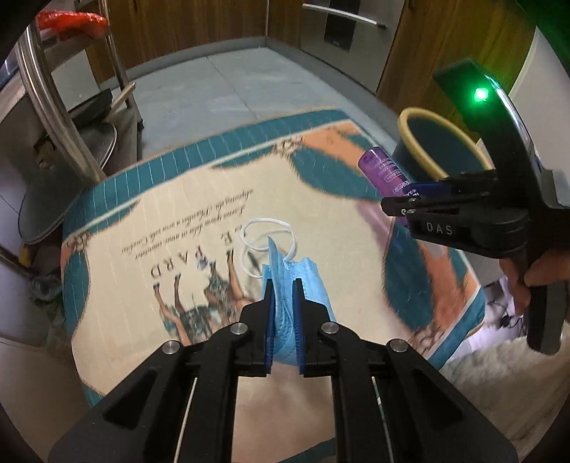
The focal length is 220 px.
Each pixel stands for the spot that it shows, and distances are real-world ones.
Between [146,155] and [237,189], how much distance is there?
1.804ft

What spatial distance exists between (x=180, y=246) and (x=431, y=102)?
2.427 feet

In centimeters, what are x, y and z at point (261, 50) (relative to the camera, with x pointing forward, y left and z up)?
(111.6, 14.9, 127.2)

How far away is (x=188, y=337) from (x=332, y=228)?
0.600 ft

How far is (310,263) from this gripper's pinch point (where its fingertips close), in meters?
0.031

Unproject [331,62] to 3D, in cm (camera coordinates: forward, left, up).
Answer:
(75.6, -22.4, 78.4)

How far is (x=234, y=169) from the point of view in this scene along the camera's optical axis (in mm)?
262

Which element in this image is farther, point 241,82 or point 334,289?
point 241,82

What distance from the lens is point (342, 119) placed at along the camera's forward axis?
322 millimetres

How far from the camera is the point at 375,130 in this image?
0.711 metres

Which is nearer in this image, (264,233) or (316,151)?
(264,233)

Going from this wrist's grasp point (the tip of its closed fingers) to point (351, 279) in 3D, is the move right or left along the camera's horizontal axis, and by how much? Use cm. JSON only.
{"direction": "right", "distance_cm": 6.8}

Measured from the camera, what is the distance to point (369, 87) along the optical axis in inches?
26.01

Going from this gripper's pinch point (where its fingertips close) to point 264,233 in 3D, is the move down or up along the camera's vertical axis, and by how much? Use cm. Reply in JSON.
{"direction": "up", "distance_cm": 3.5}

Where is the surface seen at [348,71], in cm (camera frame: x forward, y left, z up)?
(70.9, -27.6, 68.4)

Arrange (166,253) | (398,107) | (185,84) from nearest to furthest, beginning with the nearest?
1. (166,253)
2. (398,107)
3. (185,84)

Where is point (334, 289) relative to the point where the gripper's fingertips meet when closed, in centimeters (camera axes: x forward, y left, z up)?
(7.2, -5.0, -1.8)

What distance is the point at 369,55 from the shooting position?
1.847ft

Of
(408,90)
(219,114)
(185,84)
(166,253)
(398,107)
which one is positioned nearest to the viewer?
(166,253)

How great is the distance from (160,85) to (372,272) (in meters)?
1.292

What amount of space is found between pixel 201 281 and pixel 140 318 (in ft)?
0.255

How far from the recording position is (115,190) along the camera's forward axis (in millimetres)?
229

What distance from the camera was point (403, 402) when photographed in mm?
41

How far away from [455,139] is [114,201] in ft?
2.154

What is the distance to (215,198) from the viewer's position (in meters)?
0.241

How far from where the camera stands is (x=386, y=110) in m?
0.653

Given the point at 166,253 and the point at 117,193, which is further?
the point at 117,193
